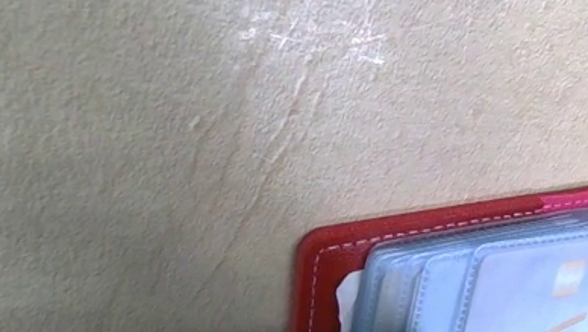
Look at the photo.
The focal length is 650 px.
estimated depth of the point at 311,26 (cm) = 11
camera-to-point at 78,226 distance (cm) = 11
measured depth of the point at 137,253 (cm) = 12
